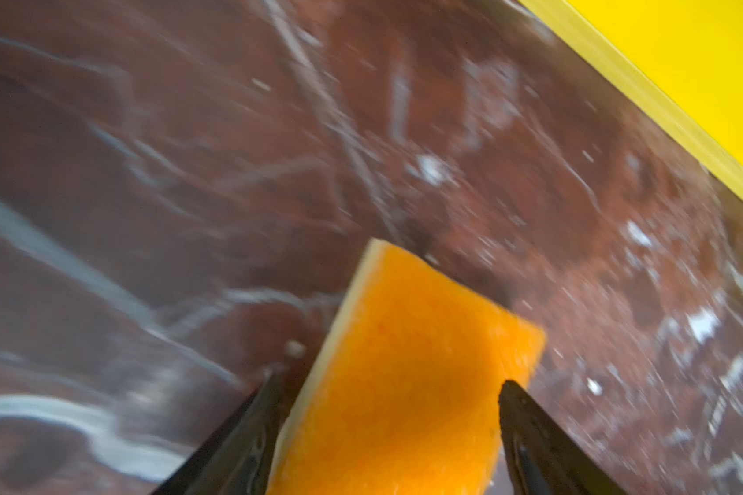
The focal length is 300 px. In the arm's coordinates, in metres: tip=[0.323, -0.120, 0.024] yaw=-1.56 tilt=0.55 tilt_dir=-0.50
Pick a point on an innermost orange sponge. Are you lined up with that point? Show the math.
Innermost orange sponge: pixel (391, 426)
Going straight down, the gripper lands at: (383, 397)
Error right in the image ≈ 0.003 m
Error up in the image ≈ -0.009 m
Image right, in the arm's axes = (cos(yaw), sin(yaw)) = (cos(-1.56), sin(-1.56)) = (0.011, -1.000)
Image up, in the arm's axes = (-sin(yaw), cos(yaw)) = (1.000, 0.011)
Move = error right × image right + error up × image up = 0.003 × (0.011, -1.000) + (-0.009) × (1.000, 0.011) = (-0.009, -0.003) m
Target = tip + move = (0.323, -0.120) + (-0.009, -0.003) = (0.314, -0.123) m
Distance to move = √((-0.009)² + (-0.003)²) = 0.009 m
Lined up (within 0.02 m)? 0.009 < 0.02, so yes
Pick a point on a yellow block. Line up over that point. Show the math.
Yellow block: pixel (696, 37)
Going straight down, the gripper lands at: (383, 397)
Error right in the image ≈ 0.151 m
Error up in the image ≈ 0.134 m
Image right, in the arm's axes = (cos(yaw), sin(yaw)) = (cos(-1.56), sin(-1.56)) = (0.011, -1.000)
Image up, in the arm's axes = (-sin(yaw), cos(yaw)) = (1.000, 0.011)
Move = error right × image right + error up × image up = 0.151 × (0.011, -1.000) + 0.134 × (1.000, 0.011) = (0.136, -0.150) m
Target = tip + move = (0.323, -0.120) + (0.136, -0.150) = (0.459, -0.270) m
Distance to move = √(0.136² + (-0.150)²) = 0.202 m
Lined up before the move (within 0.02 m)? 0.202 ≥ 0.02, so no
